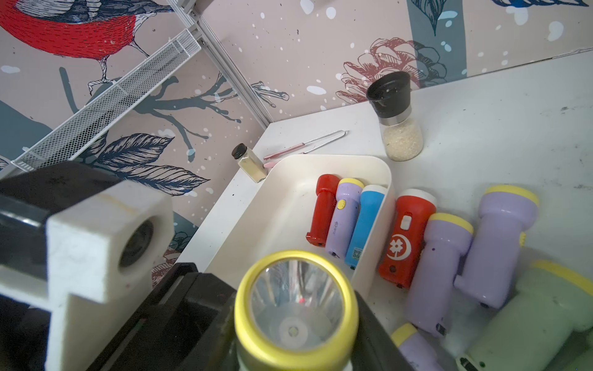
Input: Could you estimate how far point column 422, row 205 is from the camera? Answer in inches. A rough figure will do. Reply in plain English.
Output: By my estimate, point column 422, row 205 is 11 inches from the camera.
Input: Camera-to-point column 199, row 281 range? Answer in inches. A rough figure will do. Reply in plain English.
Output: In camera coordinates, point column 199, row 281 has a depth of 5 inches.
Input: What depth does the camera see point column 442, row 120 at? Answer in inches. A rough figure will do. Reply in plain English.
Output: Point column 442, row 120 has a depth from the camera of 15 inches.
